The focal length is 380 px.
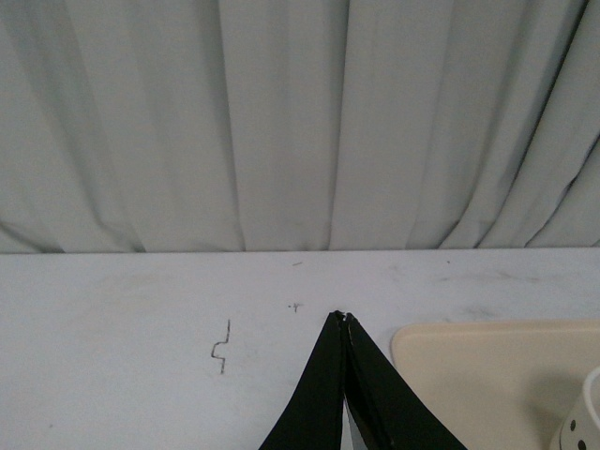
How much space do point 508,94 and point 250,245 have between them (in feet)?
1.176

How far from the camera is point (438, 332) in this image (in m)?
0.410

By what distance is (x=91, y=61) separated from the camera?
0.357 metres

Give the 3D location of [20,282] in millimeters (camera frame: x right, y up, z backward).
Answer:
(-371, -69, -491)

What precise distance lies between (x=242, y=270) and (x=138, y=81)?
10.22 inches

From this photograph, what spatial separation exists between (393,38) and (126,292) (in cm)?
42.0

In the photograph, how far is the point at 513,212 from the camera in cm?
48.8

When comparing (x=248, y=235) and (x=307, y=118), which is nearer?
(x=307, y=118)

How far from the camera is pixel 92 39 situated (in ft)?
1.134

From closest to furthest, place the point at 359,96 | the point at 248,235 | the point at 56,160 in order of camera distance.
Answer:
the point at 359,96 < the point at 56,160 < the point at 248,235

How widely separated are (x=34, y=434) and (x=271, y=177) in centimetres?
33.2

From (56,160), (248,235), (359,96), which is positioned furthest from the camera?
(248,235)

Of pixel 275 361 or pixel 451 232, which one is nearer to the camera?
pixel 275 361

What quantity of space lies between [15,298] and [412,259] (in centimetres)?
52.2

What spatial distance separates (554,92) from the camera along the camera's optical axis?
1.282 ft

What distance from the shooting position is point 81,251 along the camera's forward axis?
53.6 centimetres

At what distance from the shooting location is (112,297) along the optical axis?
465mm

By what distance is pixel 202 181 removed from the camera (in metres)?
0.450

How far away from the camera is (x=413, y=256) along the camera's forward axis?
0.536 m

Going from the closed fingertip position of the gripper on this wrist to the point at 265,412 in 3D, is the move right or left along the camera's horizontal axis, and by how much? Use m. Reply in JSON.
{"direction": "left", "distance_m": 0.039}

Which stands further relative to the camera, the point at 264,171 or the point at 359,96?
the point at 264,171

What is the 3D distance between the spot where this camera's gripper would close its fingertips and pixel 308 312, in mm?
348

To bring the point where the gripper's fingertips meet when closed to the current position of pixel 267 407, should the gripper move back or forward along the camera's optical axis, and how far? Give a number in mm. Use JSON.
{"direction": "forward", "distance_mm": 238}

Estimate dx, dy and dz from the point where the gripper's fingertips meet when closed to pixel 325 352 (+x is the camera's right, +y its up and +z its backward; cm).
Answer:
(-0.3, -0.5, 2.1)

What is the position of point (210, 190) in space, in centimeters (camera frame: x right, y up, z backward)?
(-11.0, 4.9, -46.0)

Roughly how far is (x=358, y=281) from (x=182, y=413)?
0.257 meters

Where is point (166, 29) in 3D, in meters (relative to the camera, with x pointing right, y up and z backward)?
(-0.124, 0.188, -0.347)
